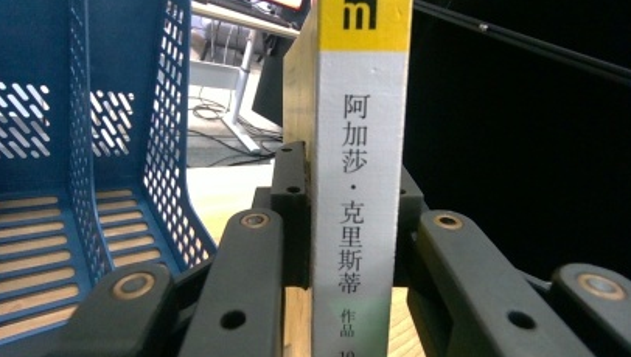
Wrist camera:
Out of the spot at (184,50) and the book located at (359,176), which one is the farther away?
the spot at (184,50)
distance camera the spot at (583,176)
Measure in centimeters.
107.5 centimeters
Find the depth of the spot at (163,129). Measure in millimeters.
378 millimeters
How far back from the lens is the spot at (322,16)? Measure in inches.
2.5 inches
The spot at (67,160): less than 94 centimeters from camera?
yes
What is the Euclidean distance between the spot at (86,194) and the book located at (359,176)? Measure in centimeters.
32.9 centimeters
